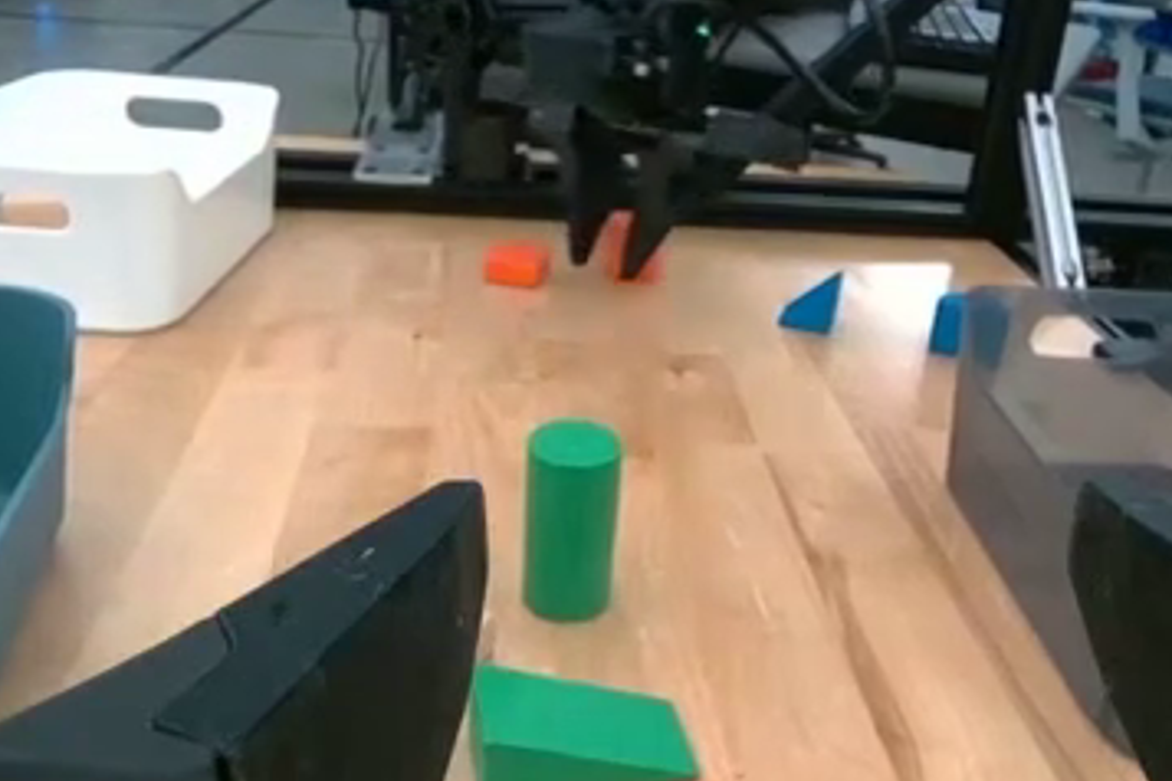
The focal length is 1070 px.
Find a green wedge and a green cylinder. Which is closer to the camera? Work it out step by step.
Green wedge: pixel (579, 739), depth ≈ 27.9 cm
Green cylinder: pixel (572, 516), depth ≈ 32.7 cm
Comparison: 27.9 < 32.7
Closer: green wedge
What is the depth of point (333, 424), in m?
0.443
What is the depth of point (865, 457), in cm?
46.0
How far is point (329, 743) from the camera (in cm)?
7.1
